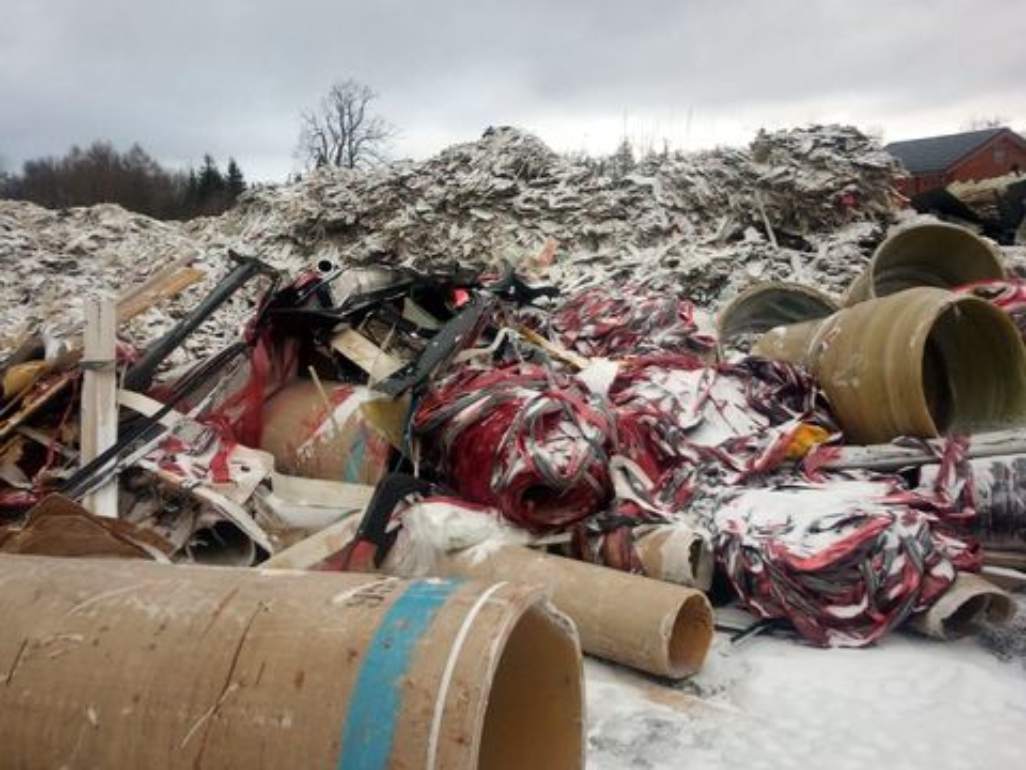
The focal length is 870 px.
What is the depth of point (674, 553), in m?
3.26
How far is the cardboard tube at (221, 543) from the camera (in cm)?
369.1
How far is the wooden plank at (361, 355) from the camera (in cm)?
459.0
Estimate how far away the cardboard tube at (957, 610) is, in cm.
297.1
